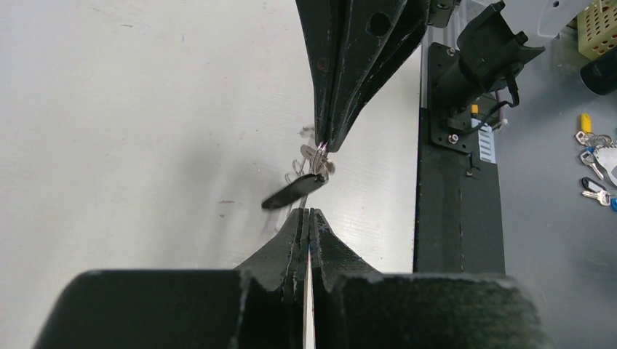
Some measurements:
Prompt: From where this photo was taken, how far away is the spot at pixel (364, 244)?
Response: 0.377 m

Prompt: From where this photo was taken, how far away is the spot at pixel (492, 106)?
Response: 0.518 m

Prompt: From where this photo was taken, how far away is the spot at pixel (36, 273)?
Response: 0.286 m

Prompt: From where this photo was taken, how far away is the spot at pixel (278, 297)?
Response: 0.043 m

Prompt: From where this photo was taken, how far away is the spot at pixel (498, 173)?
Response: 0.472 m

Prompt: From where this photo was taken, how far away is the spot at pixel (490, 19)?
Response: 0.381 m

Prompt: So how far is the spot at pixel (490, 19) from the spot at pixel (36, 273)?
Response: 0.556 m

